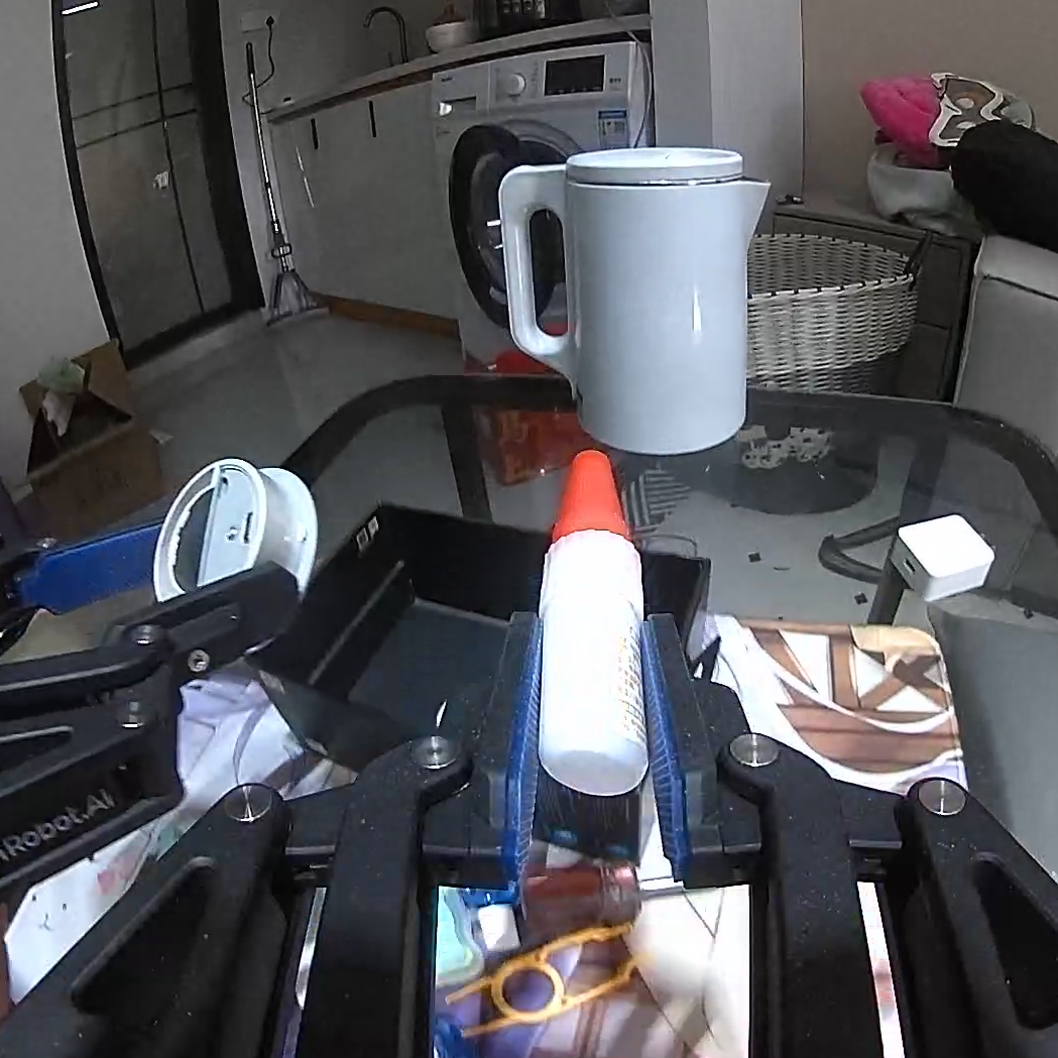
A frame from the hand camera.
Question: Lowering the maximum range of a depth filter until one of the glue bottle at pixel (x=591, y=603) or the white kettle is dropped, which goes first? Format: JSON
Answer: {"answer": "the white kettle"}

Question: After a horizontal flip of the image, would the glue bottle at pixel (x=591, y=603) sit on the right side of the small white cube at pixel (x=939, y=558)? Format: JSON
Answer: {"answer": "yes"}

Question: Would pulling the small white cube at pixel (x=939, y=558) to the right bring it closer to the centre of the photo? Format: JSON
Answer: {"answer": "no"}

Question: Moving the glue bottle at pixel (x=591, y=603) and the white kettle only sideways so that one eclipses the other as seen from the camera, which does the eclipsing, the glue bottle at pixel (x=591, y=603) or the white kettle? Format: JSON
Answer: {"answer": "the glue bottle"}

